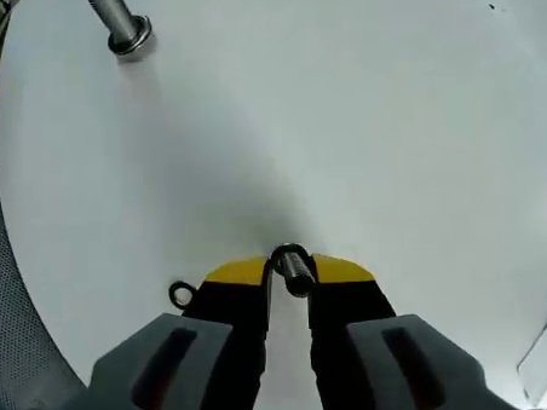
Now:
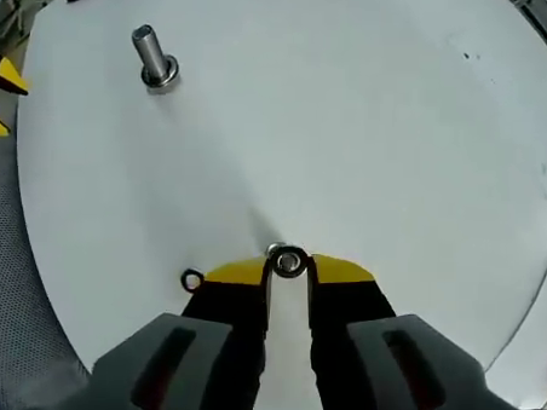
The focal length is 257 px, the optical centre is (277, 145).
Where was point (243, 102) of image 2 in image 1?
[233, 60]
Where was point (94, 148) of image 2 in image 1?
[63, 136]
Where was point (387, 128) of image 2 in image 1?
[417, 86]
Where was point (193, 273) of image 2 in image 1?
[182, 286]
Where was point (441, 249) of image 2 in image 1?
[483, 236]
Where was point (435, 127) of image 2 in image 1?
[469, 86]
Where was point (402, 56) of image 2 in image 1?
[422, 4]
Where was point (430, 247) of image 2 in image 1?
[472, 234]
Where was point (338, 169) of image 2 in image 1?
[360, 140]
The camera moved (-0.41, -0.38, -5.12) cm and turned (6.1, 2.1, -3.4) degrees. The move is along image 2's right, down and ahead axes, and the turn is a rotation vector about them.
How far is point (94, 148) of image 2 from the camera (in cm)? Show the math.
In image 1: (63, 136)
Lens distortion: too large to triangulate
Estimated depth ≈ 19.5 cm
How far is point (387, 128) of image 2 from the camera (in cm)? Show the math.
In image 1: (417, 86)
Lens distortion: too large to triangulate
Estimated depth ≈ 22.5 cm
